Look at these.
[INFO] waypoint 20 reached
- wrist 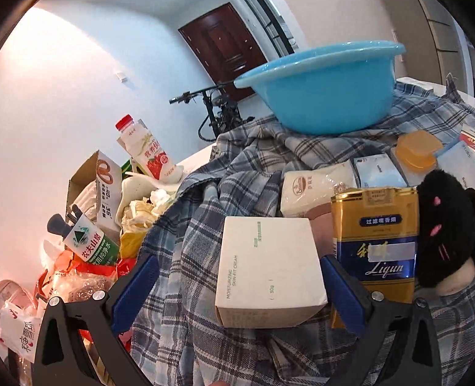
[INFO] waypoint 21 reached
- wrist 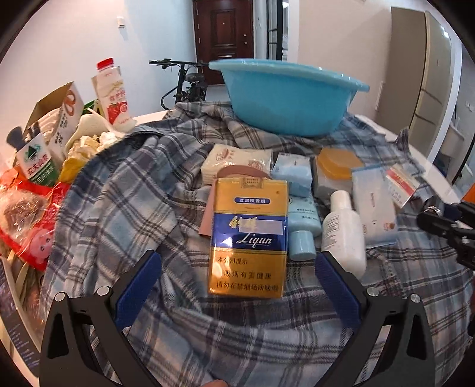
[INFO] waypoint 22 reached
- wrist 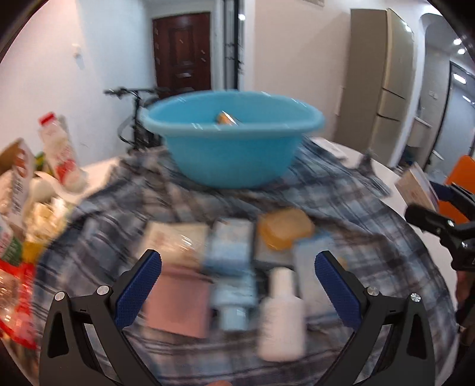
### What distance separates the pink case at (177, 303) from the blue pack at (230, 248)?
75 mm

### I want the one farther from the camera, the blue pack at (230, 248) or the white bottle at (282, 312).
The blue pack

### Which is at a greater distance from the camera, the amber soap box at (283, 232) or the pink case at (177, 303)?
The amber soap box

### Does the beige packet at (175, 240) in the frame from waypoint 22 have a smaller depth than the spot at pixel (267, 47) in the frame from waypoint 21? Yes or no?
Yes

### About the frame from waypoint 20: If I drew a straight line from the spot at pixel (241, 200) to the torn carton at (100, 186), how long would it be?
307 mm

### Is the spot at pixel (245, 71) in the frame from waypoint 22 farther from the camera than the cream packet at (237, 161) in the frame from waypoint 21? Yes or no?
Yes

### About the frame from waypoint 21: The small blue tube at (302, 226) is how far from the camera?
149 mm

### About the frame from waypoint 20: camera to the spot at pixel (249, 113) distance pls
2891 mm

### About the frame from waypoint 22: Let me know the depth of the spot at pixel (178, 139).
211 mm

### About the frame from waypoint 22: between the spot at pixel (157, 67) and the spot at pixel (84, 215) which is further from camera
The spot at pixel (157, 67)

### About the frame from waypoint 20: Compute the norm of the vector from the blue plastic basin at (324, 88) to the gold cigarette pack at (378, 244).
174 mm

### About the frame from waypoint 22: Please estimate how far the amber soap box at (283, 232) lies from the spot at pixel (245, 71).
1634 mm

